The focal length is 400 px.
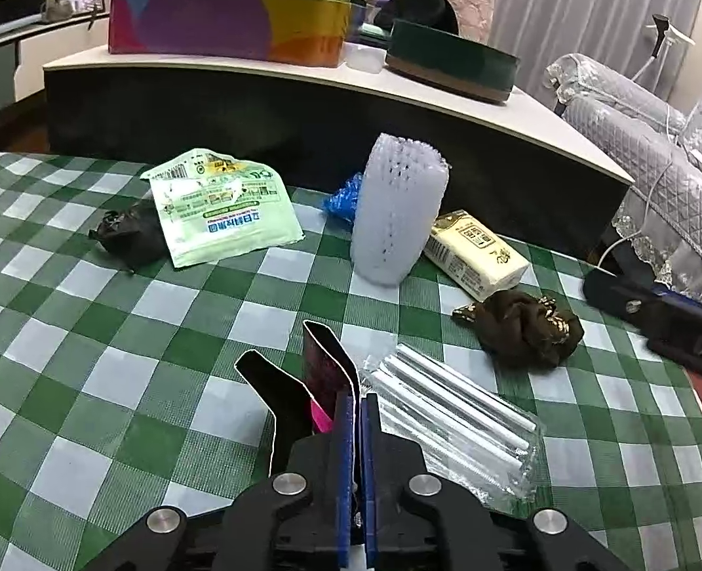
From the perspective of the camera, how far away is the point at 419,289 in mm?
271

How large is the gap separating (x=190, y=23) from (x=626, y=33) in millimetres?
2405

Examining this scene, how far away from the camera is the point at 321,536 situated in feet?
0.213

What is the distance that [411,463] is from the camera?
0.088 meters

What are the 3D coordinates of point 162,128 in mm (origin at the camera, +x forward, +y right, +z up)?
(317, -169, 143)

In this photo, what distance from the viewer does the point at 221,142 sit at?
32.4 centimetres

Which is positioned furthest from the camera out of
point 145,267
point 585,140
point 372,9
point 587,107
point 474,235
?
point 587,107

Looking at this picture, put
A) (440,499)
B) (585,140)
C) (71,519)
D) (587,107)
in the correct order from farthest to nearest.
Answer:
1. (587,107)
2. (585,140)
3. (71,519)
4. (440,499)

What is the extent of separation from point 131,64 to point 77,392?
28.2 cm

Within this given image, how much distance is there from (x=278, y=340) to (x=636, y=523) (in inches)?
9.02

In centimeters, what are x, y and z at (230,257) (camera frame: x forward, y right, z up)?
(25.8, -7.9, 1.9)

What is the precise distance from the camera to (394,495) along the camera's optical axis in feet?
0.252

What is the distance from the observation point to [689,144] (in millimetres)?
1275

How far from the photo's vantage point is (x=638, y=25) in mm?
1479

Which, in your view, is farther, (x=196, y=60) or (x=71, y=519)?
(x=196, y=60)

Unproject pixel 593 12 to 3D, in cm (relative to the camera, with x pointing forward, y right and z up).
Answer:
(152.0, 129.8, 150.8)

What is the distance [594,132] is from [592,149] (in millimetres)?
1088

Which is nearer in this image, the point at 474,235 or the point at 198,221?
the point at 198,221

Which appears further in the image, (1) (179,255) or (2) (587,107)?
(2) (587,107)

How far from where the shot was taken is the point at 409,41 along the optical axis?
34.3 centimetres

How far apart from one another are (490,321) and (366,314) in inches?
2.91

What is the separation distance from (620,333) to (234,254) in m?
0.309

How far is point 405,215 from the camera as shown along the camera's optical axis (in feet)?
0.790
